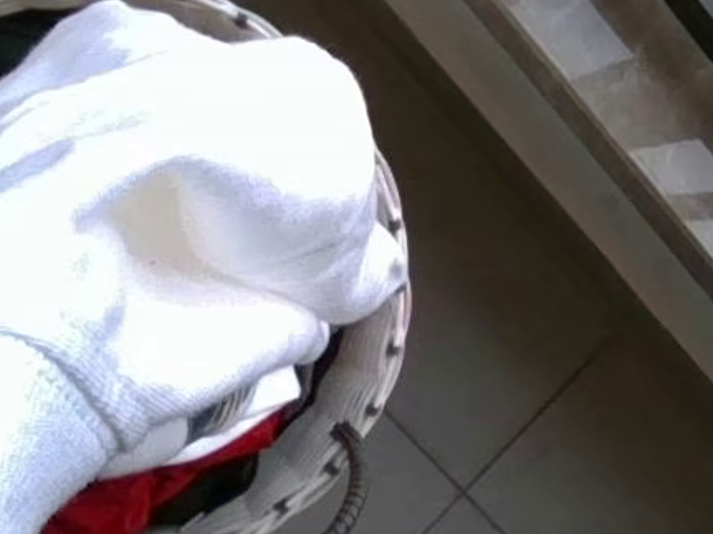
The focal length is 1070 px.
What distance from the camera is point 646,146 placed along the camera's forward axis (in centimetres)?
88.7

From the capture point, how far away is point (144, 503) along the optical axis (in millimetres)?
696

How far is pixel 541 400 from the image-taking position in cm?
121.2

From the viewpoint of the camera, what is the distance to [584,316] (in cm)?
120.1

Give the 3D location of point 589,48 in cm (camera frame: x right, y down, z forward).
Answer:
(19.0, -17.6, 88.3)

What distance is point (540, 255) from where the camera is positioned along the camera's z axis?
3.981 feet

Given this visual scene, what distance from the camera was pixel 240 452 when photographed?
0.72 m

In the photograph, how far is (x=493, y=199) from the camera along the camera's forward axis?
3.969ft

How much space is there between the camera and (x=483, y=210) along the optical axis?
3.964 ft

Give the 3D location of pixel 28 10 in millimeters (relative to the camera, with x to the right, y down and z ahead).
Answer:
(-219, -170, 722)

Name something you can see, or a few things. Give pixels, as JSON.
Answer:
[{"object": "white knitted short-sleeved T-shirt", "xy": [76, 271]}]
